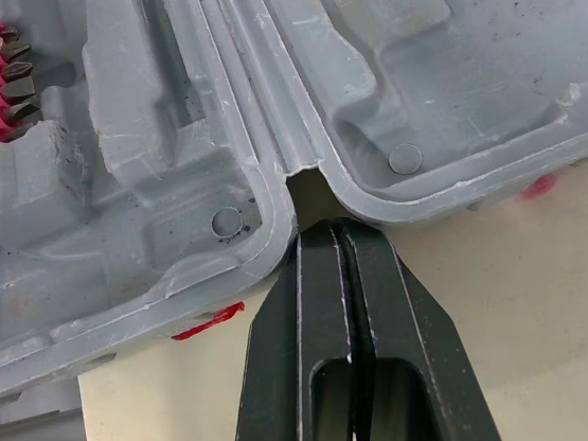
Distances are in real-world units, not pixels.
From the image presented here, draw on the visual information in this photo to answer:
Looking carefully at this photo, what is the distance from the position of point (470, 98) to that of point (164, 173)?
8.0cm

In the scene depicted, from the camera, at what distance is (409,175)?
9.7 centimetres

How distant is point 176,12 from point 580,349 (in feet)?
0.472

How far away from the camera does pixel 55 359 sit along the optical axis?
0.274ft

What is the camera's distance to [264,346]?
0.061 m

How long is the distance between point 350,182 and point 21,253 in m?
0.096

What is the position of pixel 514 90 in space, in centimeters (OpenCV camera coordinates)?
(5.6, -3.3, 10.4)

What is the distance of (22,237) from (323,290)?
0.090 m

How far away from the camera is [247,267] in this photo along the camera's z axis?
0.262 feet

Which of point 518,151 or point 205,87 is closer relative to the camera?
point 518,151

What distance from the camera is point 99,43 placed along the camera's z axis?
0.122 metres

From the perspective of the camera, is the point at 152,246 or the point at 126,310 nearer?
the point at 126,310

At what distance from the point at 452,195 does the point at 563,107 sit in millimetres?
30

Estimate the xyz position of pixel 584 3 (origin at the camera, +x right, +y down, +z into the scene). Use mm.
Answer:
(77, -58, 108)

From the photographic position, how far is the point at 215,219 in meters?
0.109

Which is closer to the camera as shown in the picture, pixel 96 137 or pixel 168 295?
pixel 168 295

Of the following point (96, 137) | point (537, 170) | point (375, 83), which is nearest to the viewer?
point (537, 170)

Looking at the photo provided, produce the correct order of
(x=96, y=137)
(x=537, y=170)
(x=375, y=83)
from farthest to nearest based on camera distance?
(x=96, y=137)
(x=375, y=83)
(x=537, y=170)

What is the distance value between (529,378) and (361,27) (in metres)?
0.105

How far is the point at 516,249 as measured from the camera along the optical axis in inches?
4.58

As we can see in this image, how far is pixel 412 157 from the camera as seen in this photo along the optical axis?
0.095 metres

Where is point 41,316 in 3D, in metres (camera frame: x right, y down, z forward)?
(-0.068, 0.026, 0.111)

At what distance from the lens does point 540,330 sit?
0.361 feet
